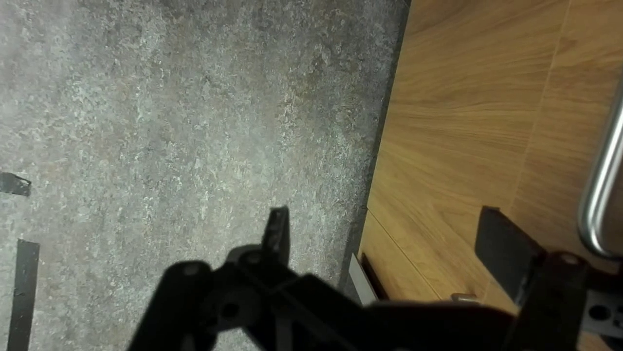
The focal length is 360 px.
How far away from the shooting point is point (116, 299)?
924 millimetres

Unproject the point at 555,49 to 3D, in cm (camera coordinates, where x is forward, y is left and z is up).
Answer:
(32.1, -21.8, 11.4)

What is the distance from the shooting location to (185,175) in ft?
2.897

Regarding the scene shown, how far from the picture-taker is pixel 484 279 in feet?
1.204

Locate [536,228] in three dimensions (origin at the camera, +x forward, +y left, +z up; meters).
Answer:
(0.307, -0.192, -0.045)

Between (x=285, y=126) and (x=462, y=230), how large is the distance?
1.811 ft

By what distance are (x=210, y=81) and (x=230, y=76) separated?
0.164 feet

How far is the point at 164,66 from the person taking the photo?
2.726 ft

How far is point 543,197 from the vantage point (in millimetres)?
306

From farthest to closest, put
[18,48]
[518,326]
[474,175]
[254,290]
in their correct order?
[18,48] > [474,175] > [254,290] > [518,326]

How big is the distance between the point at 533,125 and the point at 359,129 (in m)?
0.576

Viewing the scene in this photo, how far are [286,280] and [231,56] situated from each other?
2.703 ft

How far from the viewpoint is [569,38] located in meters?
0.306

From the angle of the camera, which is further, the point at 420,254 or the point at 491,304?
the point at 420,254

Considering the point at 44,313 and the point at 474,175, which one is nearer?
the point at 474,175

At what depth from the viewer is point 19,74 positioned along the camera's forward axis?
0.805 metres

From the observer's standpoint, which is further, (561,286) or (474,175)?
(474,175)

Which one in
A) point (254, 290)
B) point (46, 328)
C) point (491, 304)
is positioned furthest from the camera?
point (46, 328)

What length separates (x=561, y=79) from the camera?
1.009 feet

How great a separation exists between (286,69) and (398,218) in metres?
0.454

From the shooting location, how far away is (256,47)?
2.756 feet

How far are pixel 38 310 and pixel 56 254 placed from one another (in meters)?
0.158

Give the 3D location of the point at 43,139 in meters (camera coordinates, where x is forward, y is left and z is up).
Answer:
(0.838, 0.631, 0.087)
